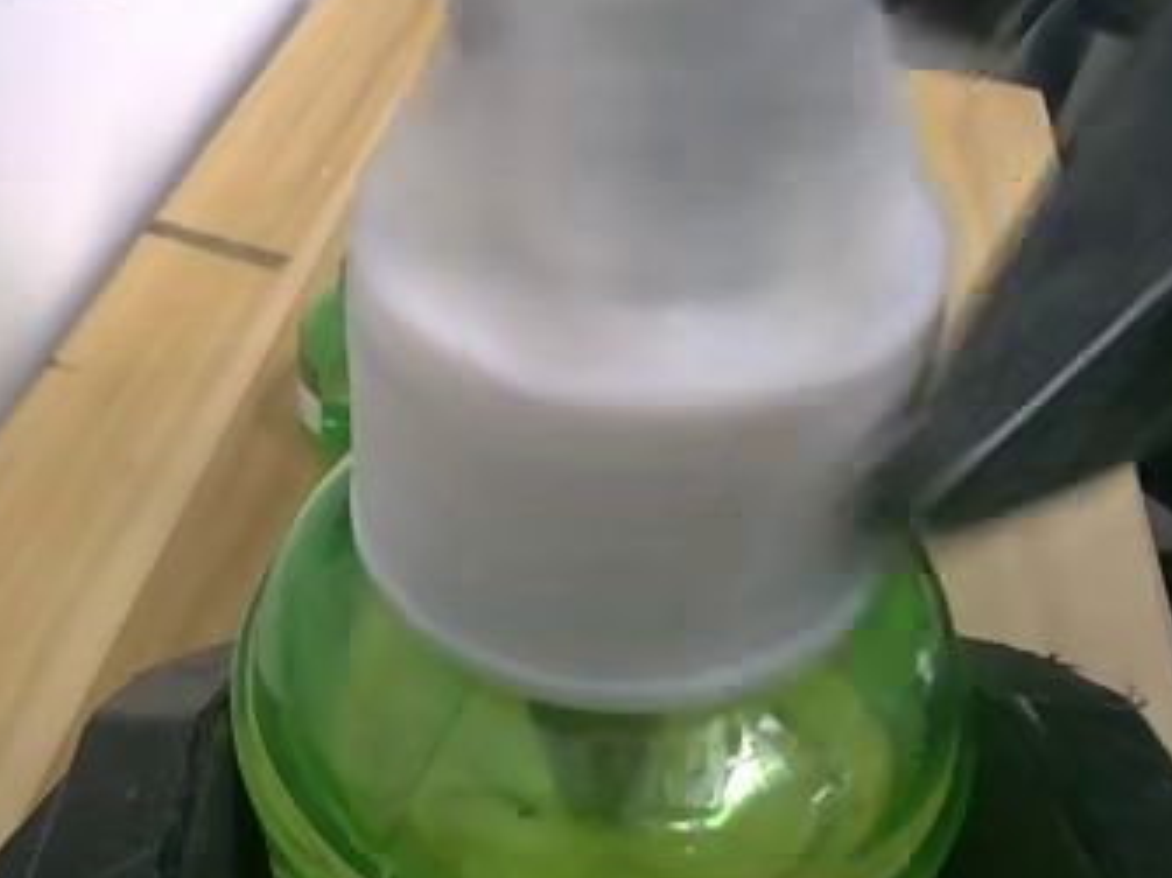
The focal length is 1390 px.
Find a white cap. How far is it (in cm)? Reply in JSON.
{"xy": [652, 239], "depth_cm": 5.3}
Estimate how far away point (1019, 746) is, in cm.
7.2
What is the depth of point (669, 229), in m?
0.052
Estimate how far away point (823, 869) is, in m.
0.068
